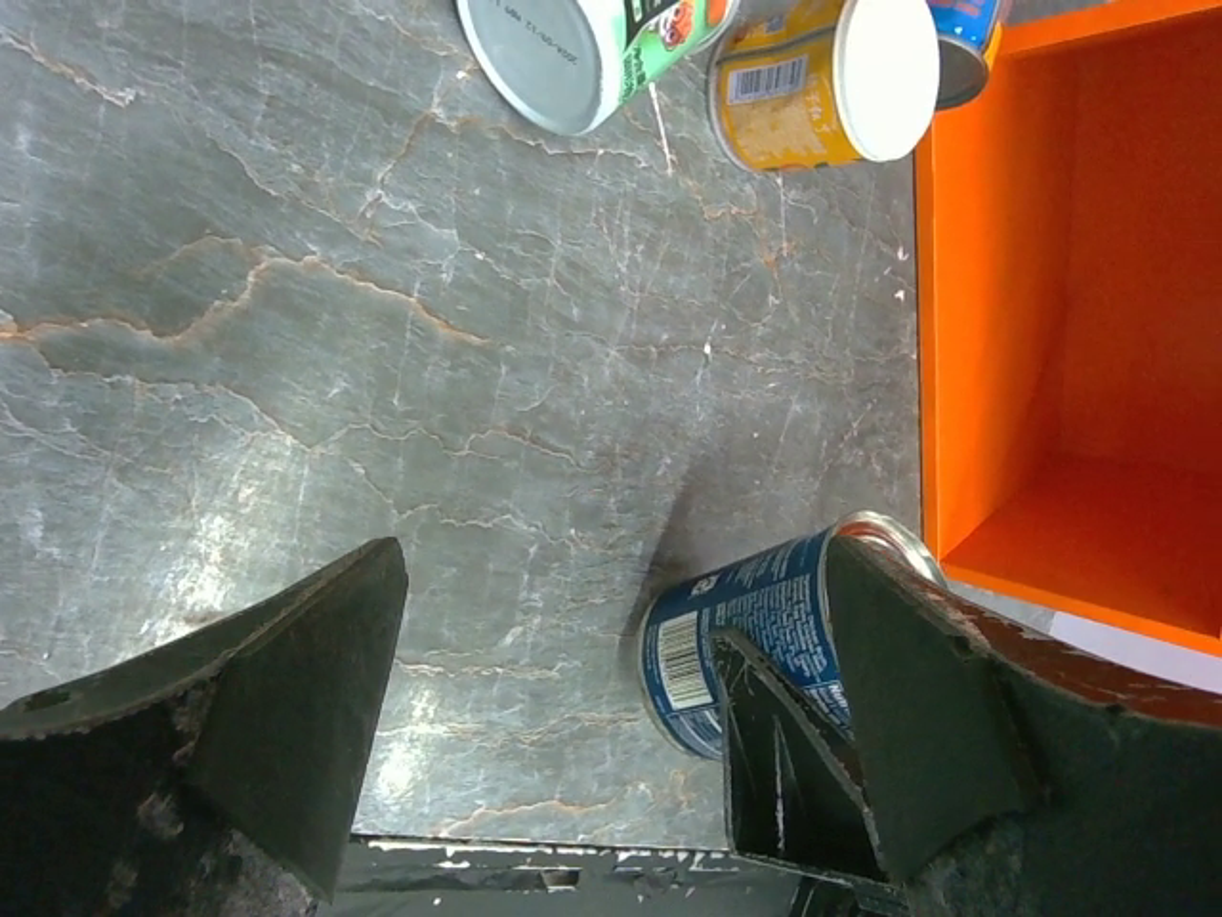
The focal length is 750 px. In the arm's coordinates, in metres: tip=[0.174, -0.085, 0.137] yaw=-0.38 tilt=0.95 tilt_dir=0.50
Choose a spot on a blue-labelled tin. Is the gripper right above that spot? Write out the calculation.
Blue-labelled tin: pixel (770, 593)
Where the gripper would land: (348, 458)
Error right in the picture ≈ 0.124 m
Error up in the picture ≈ -0.058 m
Picture right, in the arm's axes = (cos(yaw), sin(yaw)) = (cos(-0.38), sin(-0.38)) = (0.929, -0.371)
Picture up, in the arm's axes = (-sin(yaw), cos(yaw)) = (0.371, 0.929)
Move = error right × picture right + error up × picture up = 0.124 × (0.929, -0.371) + (-0.058) × (0.371, 0.929) = (0.094, -0.100) m
Goal = tip + move = (0.174, -0.085) + (0.094, -0.100) = (0.268, -0.185) m
Distance to move = √(0.094² + (-0.100)²) = 0.137 m
Lined up (within 0.02 m)? 0.137 ≥ 0.02, so no
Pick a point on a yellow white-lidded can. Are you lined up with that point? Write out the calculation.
Yellow white-lidded can: pixel (829, 85)
Where the gripper would land: (348, 458)
Error right in the picture ≈ 0.168 m
Error up in the picture ≈ 0.130 m
Picture right, in the arm's axes = (cos(yaw), sin(yaw)) = (cos(-0.38), sin(-0.38)) = (0.929, -0.371)
Picture up, in the arm's axes = (-sin(yaw), cos(yaw)) = (0.371, 0.929)
Move = error right × picture right + error up × picture up = 0.168 × (0.929, -0.371) + 0.130 × (0.371, 0.929) = (0.204, 0.058) m
Goal = tip + move = (0.174, -0.085) + (0.204, 0.058) = (0.378, -0.027) m
Distance to move = √(0.204² + 0.058²) = 0.212 m
Lined up (within 0.02 m)? 0.212 ≥ 0.02, so no
